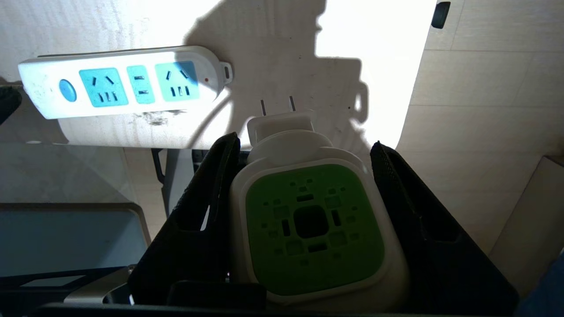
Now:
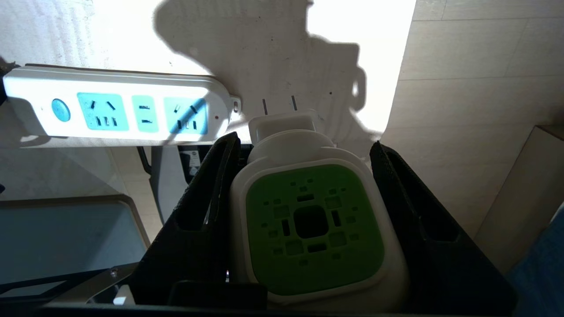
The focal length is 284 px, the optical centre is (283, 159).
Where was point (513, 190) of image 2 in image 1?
[521, 220]
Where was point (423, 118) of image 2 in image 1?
[431, 142]
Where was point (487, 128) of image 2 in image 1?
[495, 155]
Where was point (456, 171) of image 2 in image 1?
[463, 197]
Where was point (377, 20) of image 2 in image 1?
[392, 46]
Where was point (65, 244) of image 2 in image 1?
[74, 248]
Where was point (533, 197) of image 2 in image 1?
[542, 227]
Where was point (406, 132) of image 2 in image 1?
[413, 155]
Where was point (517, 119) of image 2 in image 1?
[525, 148]
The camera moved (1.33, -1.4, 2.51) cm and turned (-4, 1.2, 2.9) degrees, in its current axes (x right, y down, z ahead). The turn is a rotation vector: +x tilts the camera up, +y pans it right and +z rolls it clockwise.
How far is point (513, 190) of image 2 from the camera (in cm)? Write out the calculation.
Match in image 1: (521, 220)
Lens distortion: small
With the camera's turn undone = (521, 220) rotated by (4, -1.2, -2.9) degrees = (511, 187)
Parallax in y = 187 − 190 = -3 px, too small to triangulate
Depth by eye ≈ 128.5 cm
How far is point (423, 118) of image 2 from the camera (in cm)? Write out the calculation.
Match in image 1: (431, 142)
Lens distortion: small
With the camera's turn undone = (431, 142) rotated by (4, -1.2, -2.9) degrees = (423, 115)
Parallax in y = 115 − 118 = -3 px, too small to triangulate
Depth by eye ≈ 112.4 cm
